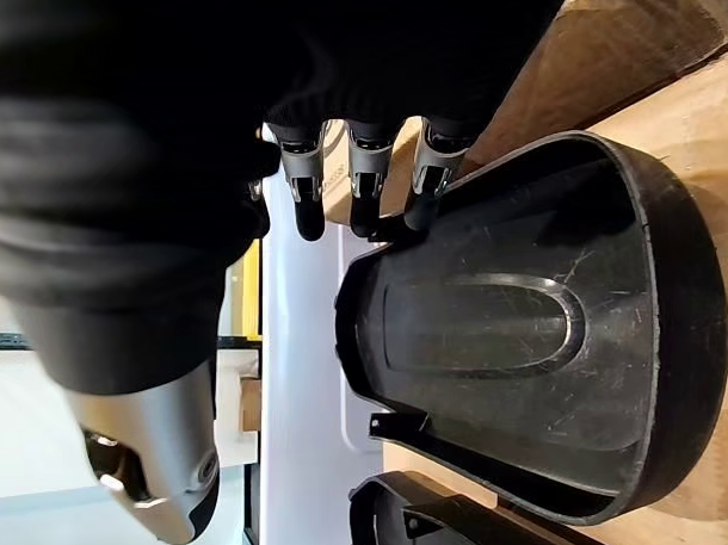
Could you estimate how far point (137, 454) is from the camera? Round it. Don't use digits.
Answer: Seven centimetres
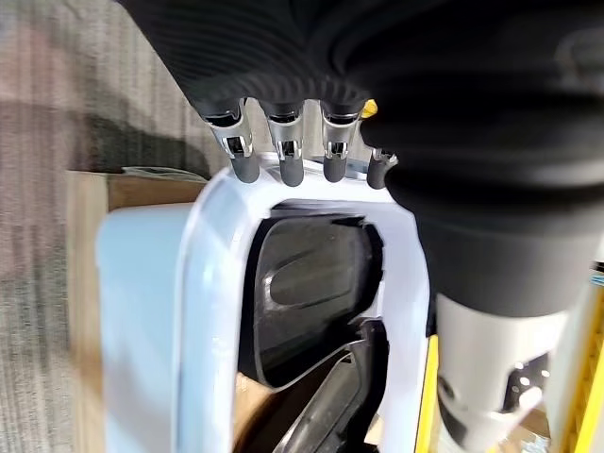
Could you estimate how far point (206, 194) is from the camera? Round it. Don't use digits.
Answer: Thirteen centimetres
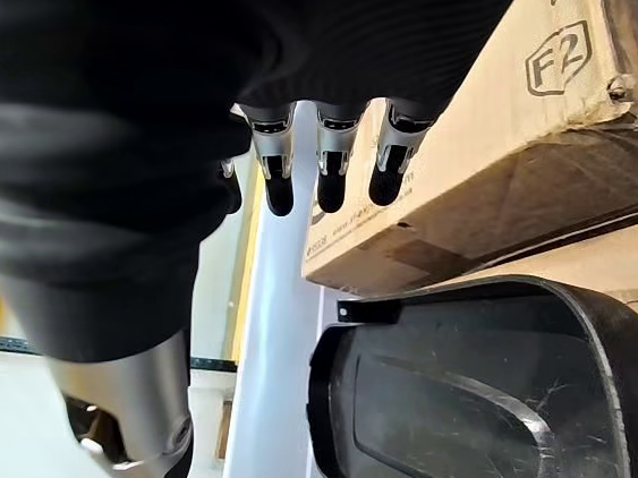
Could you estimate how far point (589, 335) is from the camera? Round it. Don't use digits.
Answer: Ten centimetres
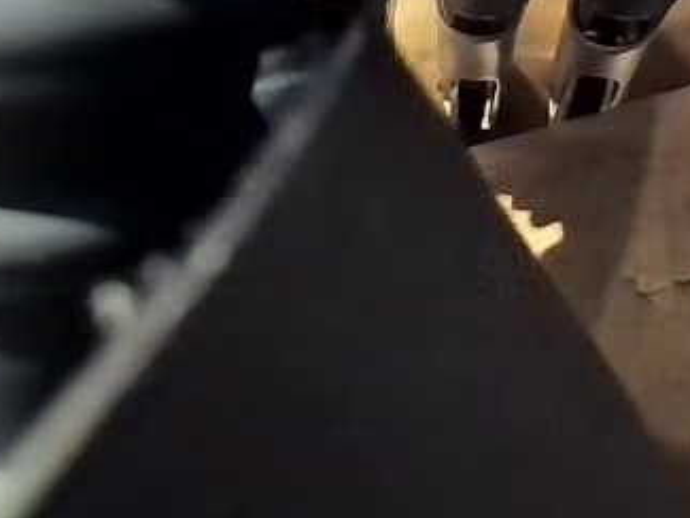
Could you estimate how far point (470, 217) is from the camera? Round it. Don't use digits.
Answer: Seven centimetres
